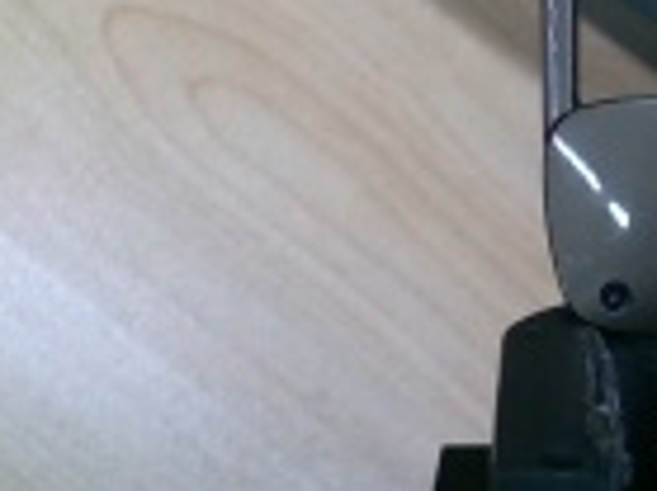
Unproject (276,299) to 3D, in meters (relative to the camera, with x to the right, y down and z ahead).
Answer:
(-0.009, 0.011, 0.209)

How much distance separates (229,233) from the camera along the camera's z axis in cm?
21.2

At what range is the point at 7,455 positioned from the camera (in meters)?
0.219

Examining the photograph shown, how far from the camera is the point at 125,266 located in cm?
21.6

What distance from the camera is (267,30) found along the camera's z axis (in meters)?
0.212

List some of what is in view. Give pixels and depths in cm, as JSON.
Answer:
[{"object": "wood-grain table", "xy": [35, 195], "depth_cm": 22.0}]

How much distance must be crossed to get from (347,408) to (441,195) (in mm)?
46

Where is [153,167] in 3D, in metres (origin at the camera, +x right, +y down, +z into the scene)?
(-0.032, -0.015, 0.216)

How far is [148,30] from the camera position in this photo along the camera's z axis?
0.713 feet

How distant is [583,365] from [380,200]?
11.7cm

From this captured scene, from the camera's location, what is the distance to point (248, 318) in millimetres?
210

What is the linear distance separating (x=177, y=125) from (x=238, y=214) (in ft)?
0.069

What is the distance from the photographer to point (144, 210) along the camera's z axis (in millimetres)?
216

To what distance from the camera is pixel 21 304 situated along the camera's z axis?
0.220m
